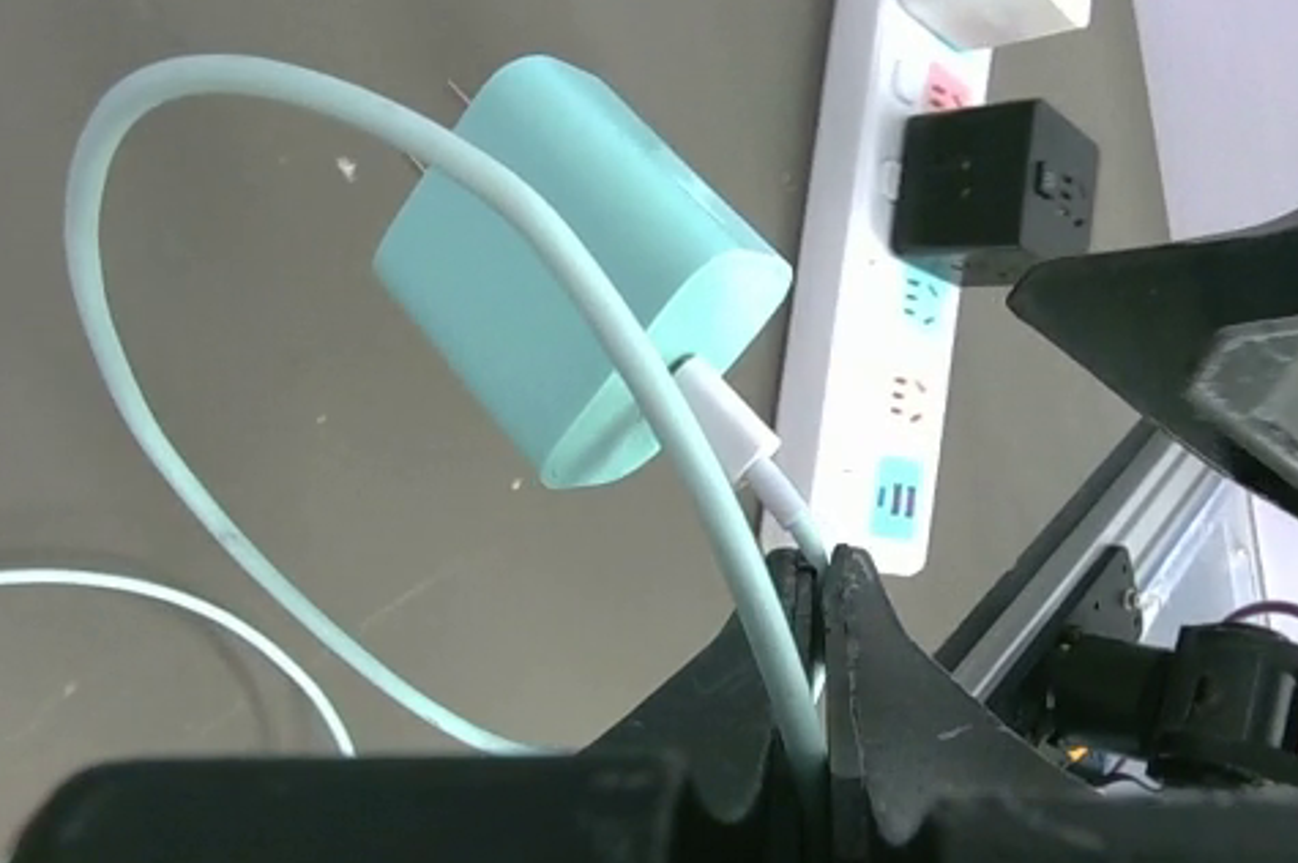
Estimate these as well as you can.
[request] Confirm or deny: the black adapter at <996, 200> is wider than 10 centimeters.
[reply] no
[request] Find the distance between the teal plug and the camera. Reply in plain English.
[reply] Its depth is about 13.3 centimeters.
